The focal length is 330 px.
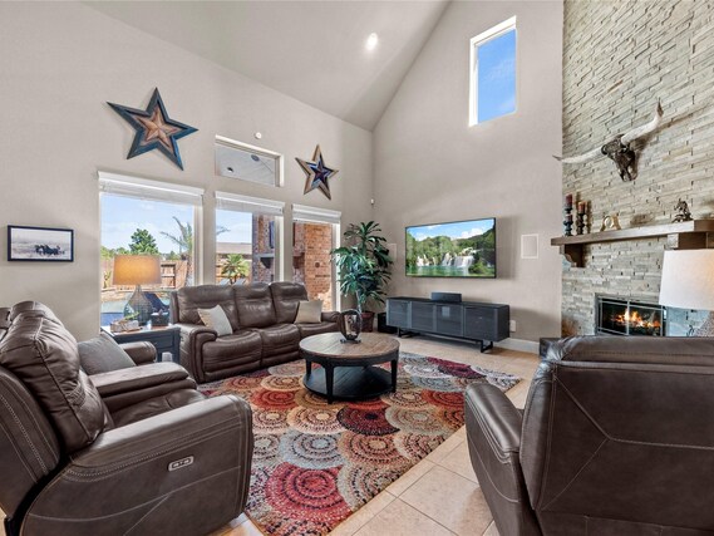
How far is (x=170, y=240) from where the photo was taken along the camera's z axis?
158 inches

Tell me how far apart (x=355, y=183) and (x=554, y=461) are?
5.79 meters

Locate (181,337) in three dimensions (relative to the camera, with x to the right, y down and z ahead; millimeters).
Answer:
(-1833, 716, 3335)

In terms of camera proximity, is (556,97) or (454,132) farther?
(454,132)

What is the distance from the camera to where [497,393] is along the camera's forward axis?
162cm

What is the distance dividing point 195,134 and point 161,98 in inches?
20.1

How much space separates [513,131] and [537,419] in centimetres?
481

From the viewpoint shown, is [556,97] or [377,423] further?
[556,97]

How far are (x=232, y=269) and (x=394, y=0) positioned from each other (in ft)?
14.5

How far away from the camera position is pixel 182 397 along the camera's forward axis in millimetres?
1864

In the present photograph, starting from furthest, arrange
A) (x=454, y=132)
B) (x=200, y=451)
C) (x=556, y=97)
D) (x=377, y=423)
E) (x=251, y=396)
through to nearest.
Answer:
(x=454, y=132)
(x=556, y=97)
(x=251, y=396)
(x=377, y=423)
(x=200, y=451)

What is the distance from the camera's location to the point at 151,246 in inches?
152

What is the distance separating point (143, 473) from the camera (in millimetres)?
1152

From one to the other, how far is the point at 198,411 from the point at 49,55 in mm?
3938

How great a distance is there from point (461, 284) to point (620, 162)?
253 cm

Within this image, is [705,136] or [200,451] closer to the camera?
[200,451]

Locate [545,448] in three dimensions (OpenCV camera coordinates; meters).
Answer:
(0.54, 0.52, 0.98)

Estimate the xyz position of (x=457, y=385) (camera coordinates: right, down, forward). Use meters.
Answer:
(0.96, 1.15, 3.26)

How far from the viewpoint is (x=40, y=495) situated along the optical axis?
97cm

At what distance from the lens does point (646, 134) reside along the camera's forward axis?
3.07 m

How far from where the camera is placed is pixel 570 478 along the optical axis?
989mm

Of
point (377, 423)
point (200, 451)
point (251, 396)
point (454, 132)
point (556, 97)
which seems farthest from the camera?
point (454, 132)

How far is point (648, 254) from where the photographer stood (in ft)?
10.3
